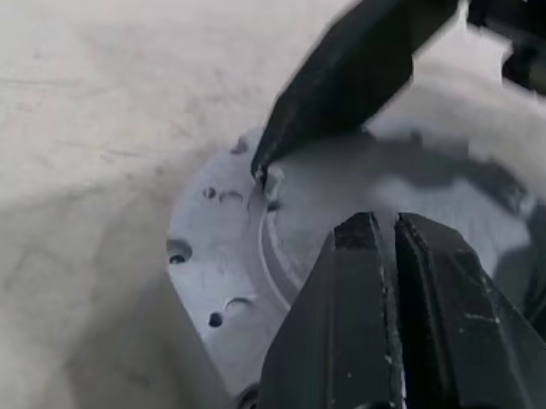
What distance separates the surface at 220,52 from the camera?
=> 218 mm.
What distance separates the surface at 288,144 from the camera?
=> 127 mm.
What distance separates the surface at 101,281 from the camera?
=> 135 mm.
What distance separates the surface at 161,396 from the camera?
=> 117 mm.
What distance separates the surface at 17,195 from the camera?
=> 150 mm.
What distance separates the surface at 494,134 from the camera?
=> 208 mm.
